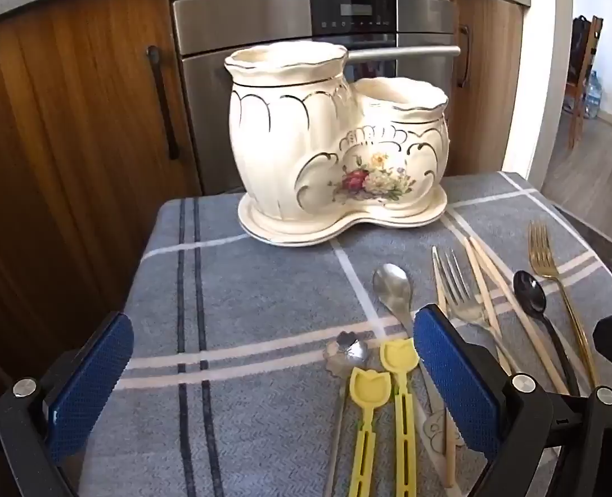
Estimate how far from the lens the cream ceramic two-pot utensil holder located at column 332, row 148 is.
22.0 centimetres.
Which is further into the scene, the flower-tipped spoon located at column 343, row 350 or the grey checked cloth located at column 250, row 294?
The grey checked cloth.
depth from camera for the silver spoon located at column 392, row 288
24.8 centimetres.
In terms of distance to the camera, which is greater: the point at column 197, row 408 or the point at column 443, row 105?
The point at column 443, row 105.
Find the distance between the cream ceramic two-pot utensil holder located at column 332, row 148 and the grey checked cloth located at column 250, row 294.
11.9 centimetres.
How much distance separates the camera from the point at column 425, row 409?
17.8 centimetres.
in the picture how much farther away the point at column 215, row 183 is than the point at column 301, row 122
29.0 centimetres.
